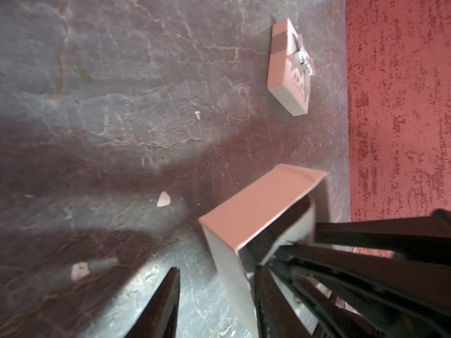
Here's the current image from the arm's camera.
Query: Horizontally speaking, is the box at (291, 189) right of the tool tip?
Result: yes
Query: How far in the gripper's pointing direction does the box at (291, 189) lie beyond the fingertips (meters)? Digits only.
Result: 0.029
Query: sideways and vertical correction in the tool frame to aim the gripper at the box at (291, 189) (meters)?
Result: 0.042 to the right, 0.029 up
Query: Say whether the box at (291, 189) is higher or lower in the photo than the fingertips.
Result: higher
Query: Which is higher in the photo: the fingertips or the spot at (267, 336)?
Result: the fingertips
